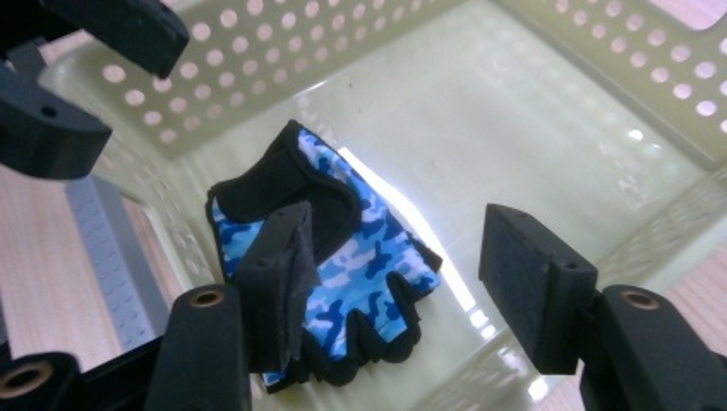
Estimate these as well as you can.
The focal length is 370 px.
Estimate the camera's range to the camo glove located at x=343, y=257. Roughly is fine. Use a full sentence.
The camo glove located at x=343, y=257 has a depth from the camera of 17 centimeters.
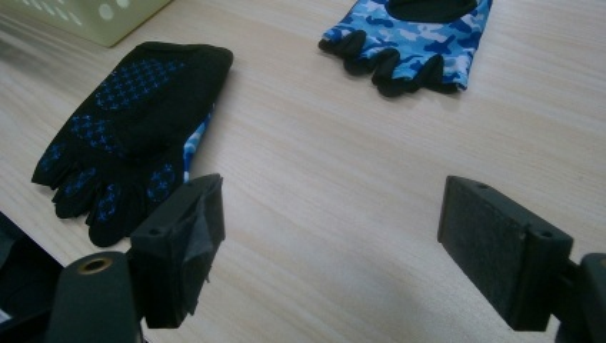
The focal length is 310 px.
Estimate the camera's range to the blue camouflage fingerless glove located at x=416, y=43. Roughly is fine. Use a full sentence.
The blue camouflage fingerless glove located at x=416, y=43 has a depth from the camera of 19 centimeters.
